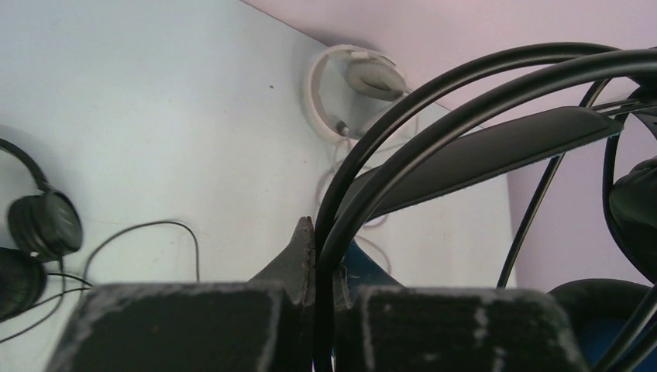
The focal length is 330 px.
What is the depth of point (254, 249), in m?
0.47
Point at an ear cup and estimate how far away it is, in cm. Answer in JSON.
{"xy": [21, 269], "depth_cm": 30.3}
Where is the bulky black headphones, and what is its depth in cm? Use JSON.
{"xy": [42, 215], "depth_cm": 30.5}
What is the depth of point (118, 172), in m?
0.40
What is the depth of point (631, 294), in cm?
17.0
